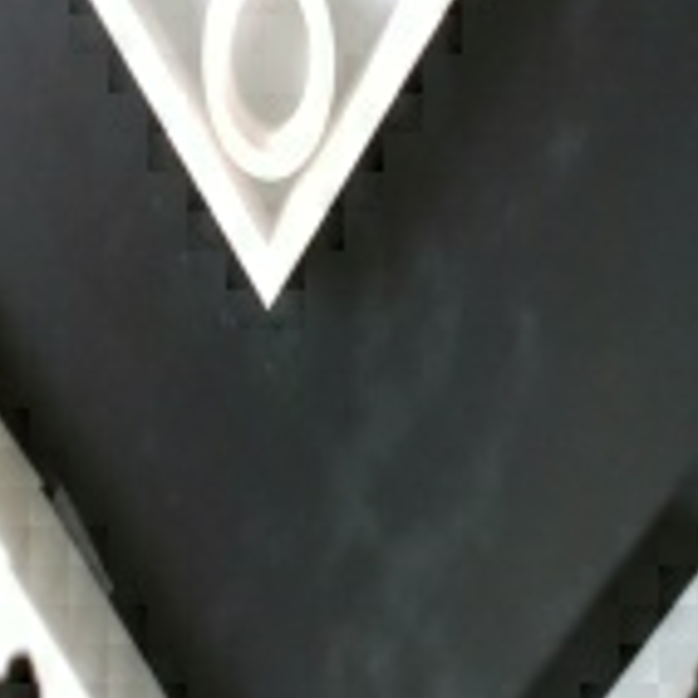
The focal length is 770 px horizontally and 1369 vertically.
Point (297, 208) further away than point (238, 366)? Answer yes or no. No.
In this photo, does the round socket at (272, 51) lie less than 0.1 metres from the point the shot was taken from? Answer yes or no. No.
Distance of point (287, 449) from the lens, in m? About 0.236 metres.
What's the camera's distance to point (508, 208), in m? About 0.229 metres.
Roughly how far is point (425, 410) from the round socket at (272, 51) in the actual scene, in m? About 0.076 metres.
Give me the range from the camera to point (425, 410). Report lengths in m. About 0.237 metres.
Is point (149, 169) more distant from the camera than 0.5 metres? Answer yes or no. No.
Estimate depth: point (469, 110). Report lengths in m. About 0.224 metres.
